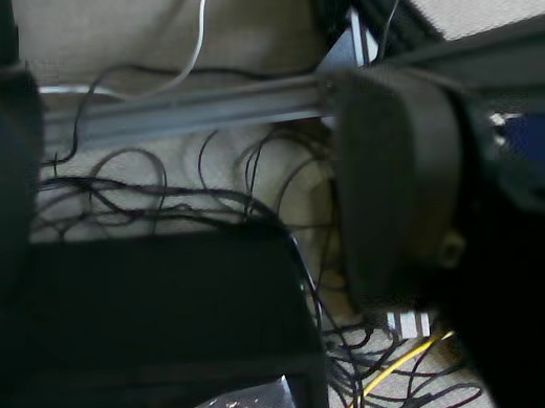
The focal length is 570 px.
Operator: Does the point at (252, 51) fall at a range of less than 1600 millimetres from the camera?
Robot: yes
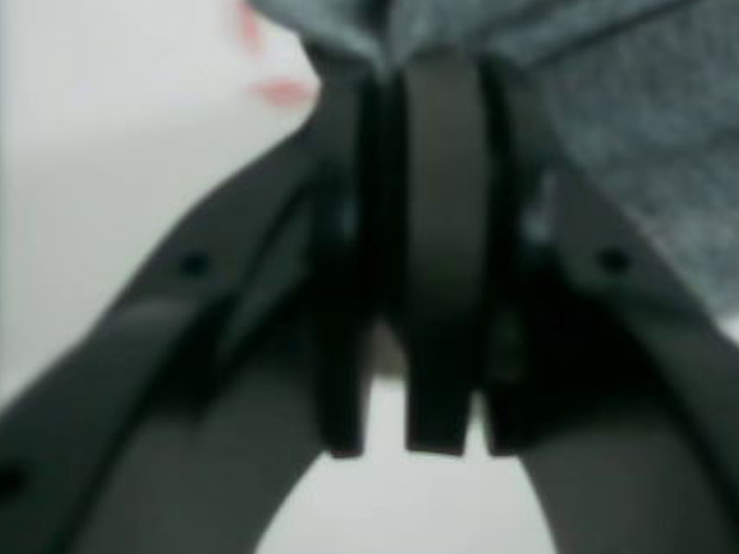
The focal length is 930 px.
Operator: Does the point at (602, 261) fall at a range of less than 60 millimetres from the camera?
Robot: no
